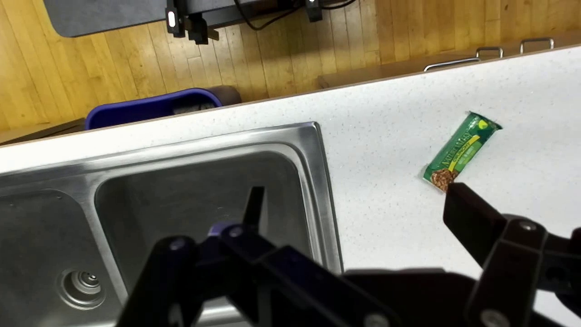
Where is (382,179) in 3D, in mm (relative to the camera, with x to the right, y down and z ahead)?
(147, 33, 550)

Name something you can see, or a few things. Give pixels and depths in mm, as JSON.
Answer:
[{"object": "sink", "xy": [319, 195], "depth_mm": 557}, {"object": "green pack", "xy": [462, 152], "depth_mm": 514}]

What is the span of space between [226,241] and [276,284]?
0.089ft

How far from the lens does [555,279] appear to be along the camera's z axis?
0.111m

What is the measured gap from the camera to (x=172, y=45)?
1323mm

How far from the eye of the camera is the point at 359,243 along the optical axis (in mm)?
587

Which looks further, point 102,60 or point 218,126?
point 102,60

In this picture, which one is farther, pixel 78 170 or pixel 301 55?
pixel 301 55

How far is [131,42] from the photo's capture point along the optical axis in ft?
4.325

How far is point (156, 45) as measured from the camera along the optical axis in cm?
132.3

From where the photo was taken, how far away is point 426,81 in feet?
1.648

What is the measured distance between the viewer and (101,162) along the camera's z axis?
0.544 m

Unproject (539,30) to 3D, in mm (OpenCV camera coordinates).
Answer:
(977, -512, 1315)

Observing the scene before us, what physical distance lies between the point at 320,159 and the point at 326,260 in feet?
0.631

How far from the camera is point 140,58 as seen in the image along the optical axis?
1338 mm

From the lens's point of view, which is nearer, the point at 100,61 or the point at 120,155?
the point at 120,155

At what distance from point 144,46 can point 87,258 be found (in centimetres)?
89.1

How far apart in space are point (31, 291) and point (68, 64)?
0.941m
